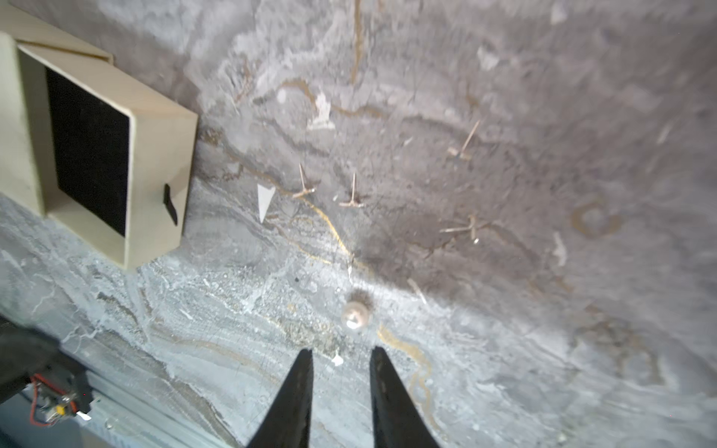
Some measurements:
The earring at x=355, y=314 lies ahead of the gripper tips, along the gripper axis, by 33 millimeters.
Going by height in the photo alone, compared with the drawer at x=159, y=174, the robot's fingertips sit lower.
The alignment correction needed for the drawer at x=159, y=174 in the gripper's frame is 84 millimeters to the left and 55 millimeters up.
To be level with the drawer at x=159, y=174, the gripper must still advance 47 millimeters.
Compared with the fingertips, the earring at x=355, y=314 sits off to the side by 5 millimeters to the right.
